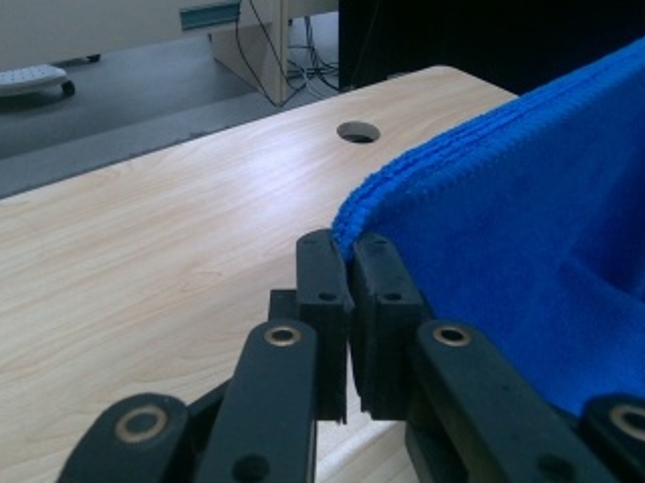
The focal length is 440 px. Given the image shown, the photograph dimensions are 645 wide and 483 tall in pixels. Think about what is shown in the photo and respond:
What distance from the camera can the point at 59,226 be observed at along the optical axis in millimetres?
355

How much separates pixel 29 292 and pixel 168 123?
1.425m

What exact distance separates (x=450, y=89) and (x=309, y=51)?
156.8cm

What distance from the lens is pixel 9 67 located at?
1.157 m

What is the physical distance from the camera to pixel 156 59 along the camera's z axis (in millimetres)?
1981

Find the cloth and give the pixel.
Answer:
[575, 232]

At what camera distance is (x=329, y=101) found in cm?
55.1

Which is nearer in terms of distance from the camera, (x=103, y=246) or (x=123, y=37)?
(x=103, y=246)

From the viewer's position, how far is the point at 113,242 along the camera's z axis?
1.136 feet

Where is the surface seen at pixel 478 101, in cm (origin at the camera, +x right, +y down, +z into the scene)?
(20.2, -18.2, 57.9)

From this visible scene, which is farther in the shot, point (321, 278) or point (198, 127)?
point (198, 127)

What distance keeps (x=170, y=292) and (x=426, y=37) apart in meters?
1.609

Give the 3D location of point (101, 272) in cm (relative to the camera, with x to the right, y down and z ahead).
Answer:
(-16.8, 2.4, 32.2)

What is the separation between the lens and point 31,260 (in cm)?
32.5

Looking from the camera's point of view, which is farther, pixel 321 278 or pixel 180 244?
pixel 180 244

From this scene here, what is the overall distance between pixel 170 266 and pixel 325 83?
174.7 centimetres

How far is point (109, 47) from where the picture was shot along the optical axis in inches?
50.70

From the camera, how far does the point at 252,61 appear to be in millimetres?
1798
